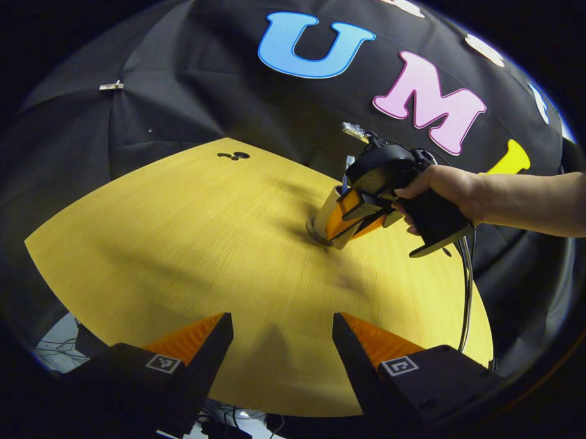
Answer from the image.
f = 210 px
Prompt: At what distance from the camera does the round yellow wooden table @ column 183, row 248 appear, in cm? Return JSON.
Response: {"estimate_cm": 25.2}

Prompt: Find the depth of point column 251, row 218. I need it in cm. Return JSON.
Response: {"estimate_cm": 36.7}

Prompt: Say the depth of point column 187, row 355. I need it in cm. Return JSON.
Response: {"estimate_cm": 7.3}

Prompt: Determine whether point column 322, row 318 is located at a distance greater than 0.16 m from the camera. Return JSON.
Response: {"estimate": true}

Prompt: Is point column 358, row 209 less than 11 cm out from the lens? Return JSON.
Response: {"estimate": false}

